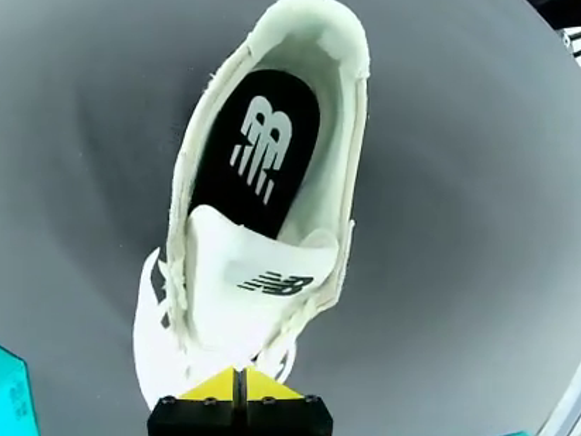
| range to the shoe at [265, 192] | 172 mm |
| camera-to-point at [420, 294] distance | 238 mm |
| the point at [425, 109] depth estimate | 227 mm |
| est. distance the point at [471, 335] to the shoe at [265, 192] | 259 mm |
